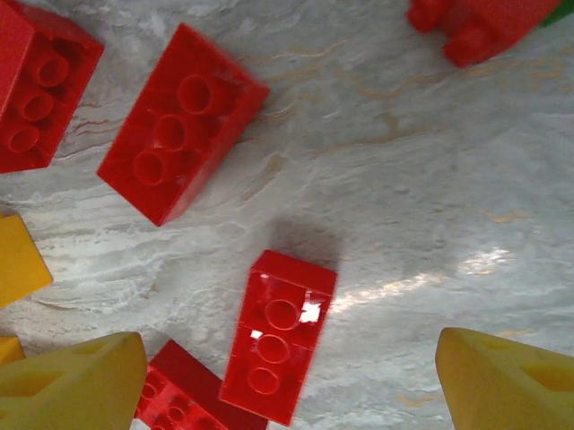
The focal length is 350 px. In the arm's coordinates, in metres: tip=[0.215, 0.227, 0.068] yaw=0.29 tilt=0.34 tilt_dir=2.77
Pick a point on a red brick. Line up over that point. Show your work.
Red brick: at (279, 345)
Spot straight below the gripper: (317, 290)
Error right in the image ≈ -0.014 m
Error up in the image ≈ -0.024 m
Image right, in the arm's axes = (cos(yaw), sin(yaw)) = (cos(0.29), sin(0.29)) = (0.958, 0.286)
Image up, in the arm's axes = (-sin(yaw), cos(yaw)) = (-0.286, 0.958)
Move = error right × image right + error up × image up = -0.014 × (0.958, 0.286) + (-0.024) × (-0.286, 0.958) = (-0.007, -0.027) m
Goal = tip + move = (0.215, 0.227) + (-0.007, -0.027) = (0.208, 0.200) m
Distance to move = √((-0.007)² + (-0.027)²) = 0.028 m
Lined up before the move (within 0.02 m)? 0.028 ≥ 0.02, so no
